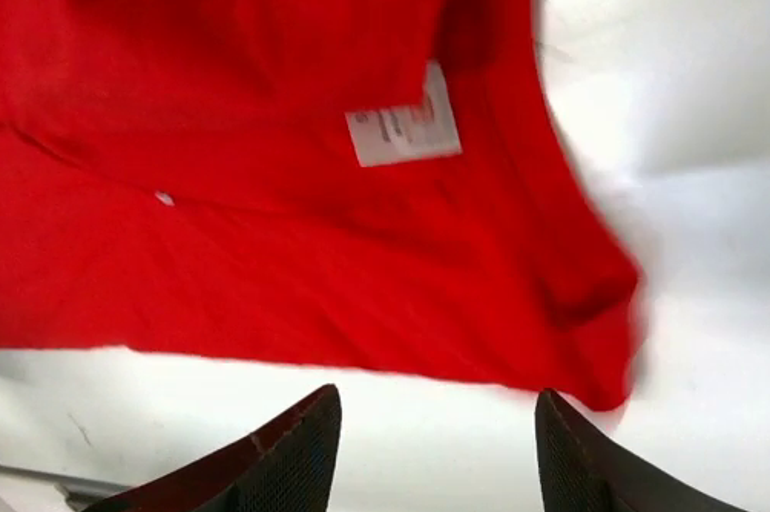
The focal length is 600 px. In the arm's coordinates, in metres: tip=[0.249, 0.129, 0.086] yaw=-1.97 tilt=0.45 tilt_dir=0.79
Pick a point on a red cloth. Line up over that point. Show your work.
Red cloth: at (120, 80)
Spot straight below the gripper: (529, 258)
Error right in the picture ≈ -0.112 m
Error up in the picture ≈ 0.055 m
Picture right, in the arm's axes = (cos(yaw), sin(yaw)) = (cos(-1.97), sin(-1.97)) = (-0.389, -0.921)
Picture up, in the arm's axes = (-sin(yaw), cos(yaw)) = (0.921, -0.389)
Move = error right * picture right + error up * picture up = -0.112 * (-0.389, -0.921) + 0.055 * (0.921, -0.389) = (0.094, 0.082) m
New position = tip + move = (0.249, 0.129) + (0.094, 0.082) = (0.343, 0.211) m
Distance to move = sqrt(0.094^2 + 0.082^2) = 0.125 m
Lined up before moving (within 0.02 m)? 0.125 >= 0.02, so no
